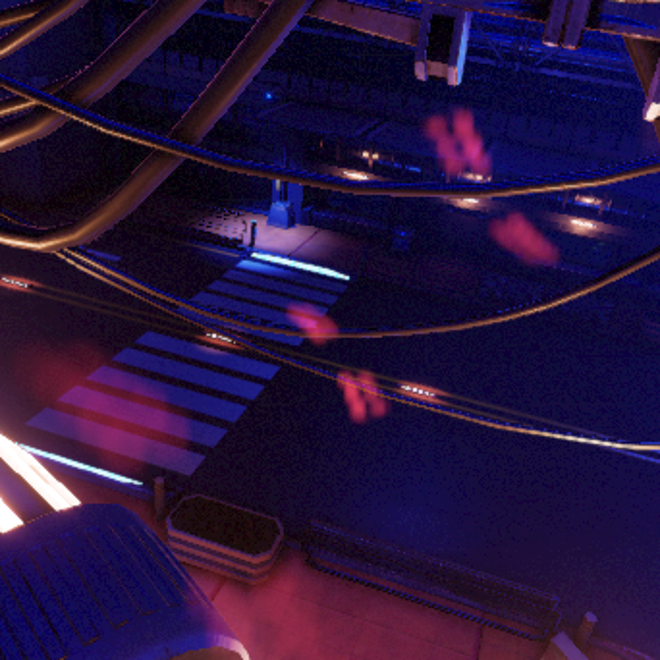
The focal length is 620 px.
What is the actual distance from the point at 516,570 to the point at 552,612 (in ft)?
6.73

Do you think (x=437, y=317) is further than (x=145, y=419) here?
Yes

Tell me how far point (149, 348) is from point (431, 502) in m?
9.91

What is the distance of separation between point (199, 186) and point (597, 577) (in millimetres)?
24574

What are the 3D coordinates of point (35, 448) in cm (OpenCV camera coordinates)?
(-678, 270, 1575)

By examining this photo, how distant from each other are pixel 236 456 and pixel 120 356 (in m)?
5.64

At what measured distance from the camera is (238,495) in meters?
14.9

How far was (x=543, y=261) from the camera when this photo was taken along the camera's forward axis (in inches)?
1022

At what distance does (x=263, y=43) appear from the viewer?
13.0 ft

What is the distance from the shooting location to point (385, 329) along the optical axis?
193 inches

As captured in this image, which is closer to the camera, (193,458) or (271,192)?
(193,458)

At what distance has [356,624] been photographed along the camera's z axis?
39.4 ft

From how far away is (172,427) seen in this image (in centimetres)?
1674

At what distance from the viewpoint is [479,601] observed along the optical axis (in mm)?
11879

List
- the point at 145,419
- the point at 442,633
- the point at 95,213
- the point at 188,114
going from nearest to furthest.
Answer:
the point at 188,114 < the point at 95,213 < the point at 442,633 < the point at 145,419

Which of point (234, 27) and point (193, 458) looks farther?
point (234, 27)

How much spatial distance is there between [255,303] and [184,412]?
6320 millimetres

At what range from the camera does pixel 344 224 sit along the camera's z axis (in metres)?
28.4

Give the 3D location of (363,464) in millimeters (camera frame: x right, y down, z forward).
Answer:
(964, 3335, 15949)

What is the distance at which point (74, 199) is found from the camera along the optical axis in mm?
29207

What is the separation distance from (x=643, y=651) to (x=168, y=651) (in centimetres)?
1354

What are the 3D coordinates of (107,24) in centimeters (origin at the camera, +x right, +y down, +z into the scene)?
(-1002, -1414, 2883)

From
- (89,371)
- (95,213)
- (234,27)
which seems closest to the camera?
(95,213)
